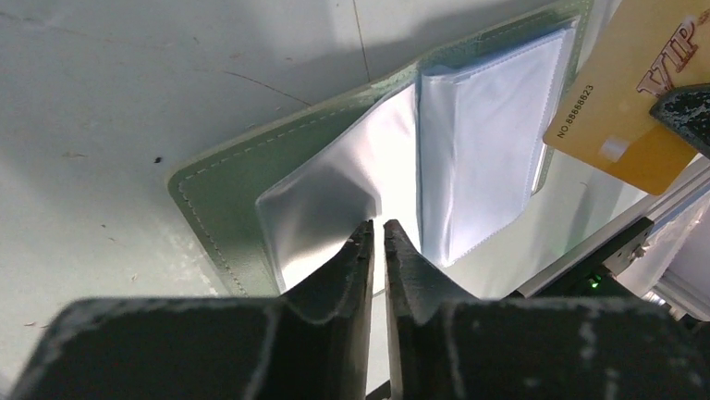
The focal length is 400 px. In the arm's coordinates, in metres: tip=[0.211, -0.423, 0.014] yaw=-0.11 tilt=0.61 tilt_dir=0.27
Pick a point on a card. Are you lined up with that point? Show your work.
Card: at (686, 33)
Spot straight below the gripper: (368, 220)
Gap right in the picture ≈ 0.114 m
Gap up in the picture ≈ 0.061 m
Picture right, in the arm's axes = (cos(yaw), sin(yaw)) = (cos(-0.11), sin(-0.11)) = (0.994, -0.110)
Picture up, in the arm's axes = (-sin(yaw), cos(yaw)) = (0.110, 0.994)
Move = gap right × picture right + gap up × picture up = 0.114 × (0.994, -0.110) + 0.061 × (0.110, 0.994) = (0.120, 0.048) m
New position = tip + move = (0.211, -0.423) + (0.120, 0.048) = (0.331, -0.375) m
Length of the move = √(0.120² + 0.048²) = 0.129 m
Lined up (within 0.02 m)? 0.129 ≥ 0.02, so no
